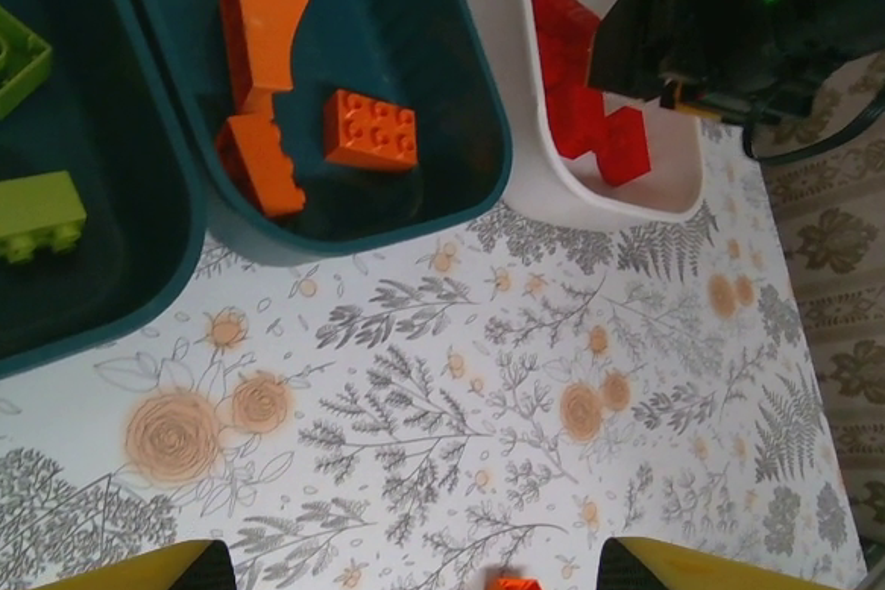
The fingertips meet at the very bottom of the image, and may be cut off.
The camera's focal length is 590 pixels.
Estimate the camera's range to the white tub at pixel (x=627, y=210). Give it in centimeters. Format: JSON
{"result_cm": 35.1}
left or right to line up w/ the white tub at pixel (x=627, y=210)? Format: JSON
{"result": "right"}
